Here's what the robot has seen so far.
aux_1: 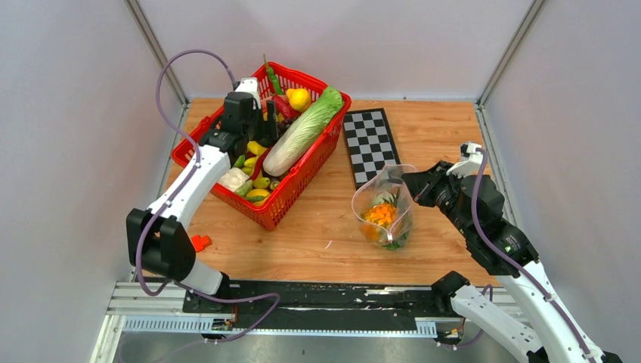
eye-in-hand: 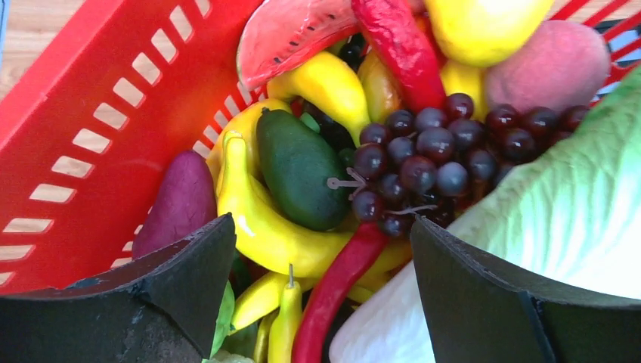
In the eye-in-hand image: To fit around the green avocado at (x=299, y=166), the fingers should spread 2.1 inches.
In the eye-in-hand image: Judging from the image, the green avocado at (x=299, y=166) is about 3.9 inches long.
